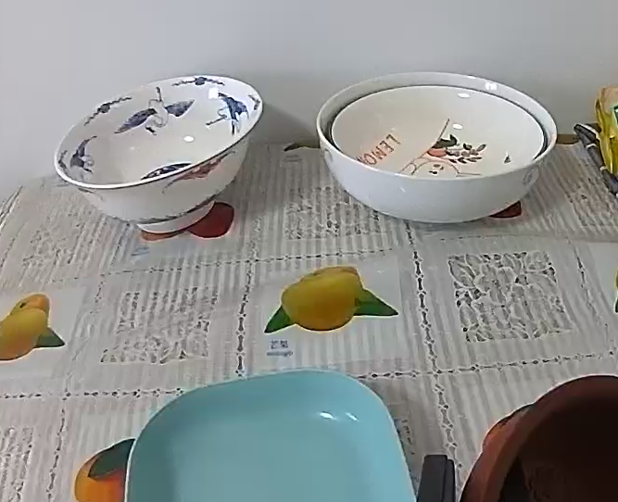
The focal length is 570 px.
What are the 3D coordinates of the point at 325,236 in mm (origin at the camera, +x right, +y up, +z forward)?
(13, 11, 451)

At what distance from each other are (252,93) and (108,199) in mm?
154

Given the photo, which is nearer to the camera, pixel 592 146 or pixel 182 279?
pixel 182 279

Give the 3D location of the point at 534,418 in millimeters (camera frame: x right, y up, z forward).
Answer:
(43, -33, 101)

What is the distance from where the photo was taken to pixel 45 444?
330 millimetres

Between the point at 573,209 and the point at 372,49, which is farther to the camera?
the point at 372,49

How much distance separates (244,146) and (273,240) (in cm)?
7.7

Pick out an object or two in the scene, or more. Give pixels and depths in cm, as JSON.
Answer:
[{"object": "brown bowl", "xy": [597, 490], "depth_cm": 11.8}, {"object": "bench", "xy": [346, 239], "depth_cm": 44.4}]

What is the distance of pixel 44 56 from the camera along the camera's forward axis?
1.695ft

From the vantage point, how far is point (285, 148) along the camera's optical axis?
56.1 centimetres

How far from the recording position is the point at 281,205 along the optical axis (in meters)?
0.489

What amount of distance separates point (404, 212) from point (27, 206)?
0.390 meters

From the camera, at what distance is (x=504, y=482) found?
0.308 feet

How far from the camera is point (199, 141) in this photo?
531 millimetres

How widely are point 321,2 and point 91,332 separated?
1.130 ft

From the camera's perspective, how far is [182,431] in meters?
0.303

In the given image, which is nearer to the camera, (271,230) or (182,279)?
(182,279)

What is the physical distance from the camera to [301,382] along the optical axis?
12.02 inches
